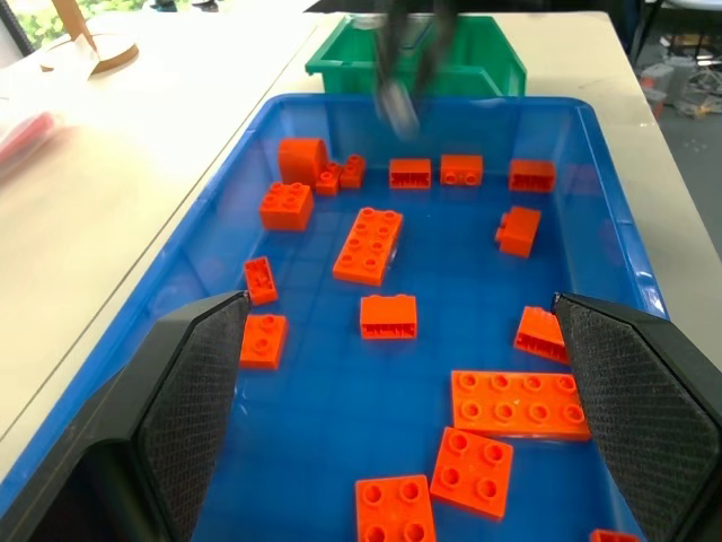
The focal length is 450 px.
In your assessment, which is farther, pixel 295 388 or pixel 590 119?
pixel 590 119

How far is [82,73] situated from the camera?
556 mm

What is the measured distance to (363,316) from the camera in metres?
0.242

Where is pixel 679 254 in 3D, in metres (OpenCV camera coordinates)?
(0.205, -0.012, 0.280)

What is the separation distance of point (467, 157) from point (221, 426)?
302mm

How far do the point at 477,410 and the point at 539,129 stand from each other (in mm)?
217

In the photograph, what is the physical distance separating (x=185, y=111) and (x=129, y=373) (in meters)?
0.492

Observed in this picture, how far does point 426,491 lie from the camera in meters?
0.180

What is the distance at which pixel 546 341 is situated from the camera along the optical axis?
0.726ft

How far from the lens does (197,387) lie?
0.233ft

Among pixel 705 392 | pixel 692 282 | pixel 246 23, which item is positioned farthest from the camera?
pixel 246 23

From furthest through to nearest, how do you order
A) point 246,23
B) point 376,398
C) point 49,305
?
point 246,23, point 49,305, point 376,398

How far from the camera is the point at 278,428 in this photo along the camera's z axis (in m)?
0.215

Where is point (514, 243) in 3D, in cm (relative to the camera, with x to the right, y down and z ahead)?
(9.7, -1.9, 27.6)

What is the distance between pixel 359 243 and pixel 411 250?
0.035m

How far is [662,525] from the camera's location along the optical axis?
6.4 centimetres

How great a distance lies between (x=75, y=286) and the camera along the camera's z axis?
305 mm

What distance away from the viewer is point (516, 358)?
230mm

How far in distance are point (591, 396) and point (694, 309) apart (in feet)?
0.719

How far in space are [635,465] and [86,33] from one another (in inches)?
29.51

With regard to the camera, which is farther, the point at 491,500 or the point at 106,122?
the point at 106,122

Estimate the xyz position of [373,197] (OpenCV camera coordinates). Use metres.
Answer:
(0.010, -0.058, 0.335)

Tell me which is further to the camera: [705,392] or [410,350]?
[410,350]
